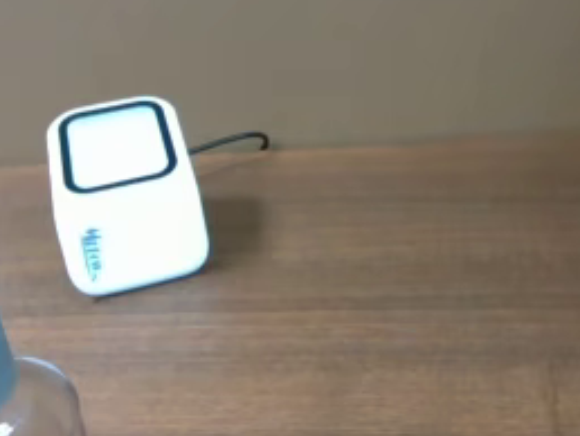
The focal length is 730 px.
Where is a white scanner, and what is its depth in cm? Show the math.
Location: (131, 228)
Edge pixels: (54, 211), (193, 176)
Span in the image = √((193 - 54)² + (211 - 176)²) = 143 px
Actual span ≈ 8.7 cm
Distance from the camera = focal length × actual span / span in the image = 730 × 8.7 / 143 = 44.4 cm
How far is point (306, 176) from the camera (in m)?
0.588
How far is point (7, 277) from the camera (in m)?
0.493
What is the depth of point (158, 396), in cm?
37.5
